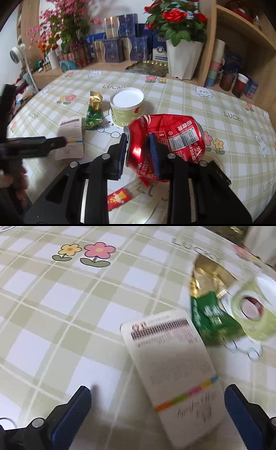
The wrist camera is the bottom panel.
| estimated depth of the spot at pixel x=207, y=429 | 11.5 centimetres |
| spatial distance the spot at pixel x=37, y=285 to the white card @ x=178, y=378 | 17.0 centimetres |
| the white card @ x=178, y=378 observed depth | 13.0 centimetres |
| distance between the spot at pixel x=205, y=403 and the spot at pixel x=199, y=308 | 9.5 centimetres |
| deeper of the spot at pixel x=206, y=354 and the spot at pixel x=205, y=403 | The spot at pixel x=206, y=354 |
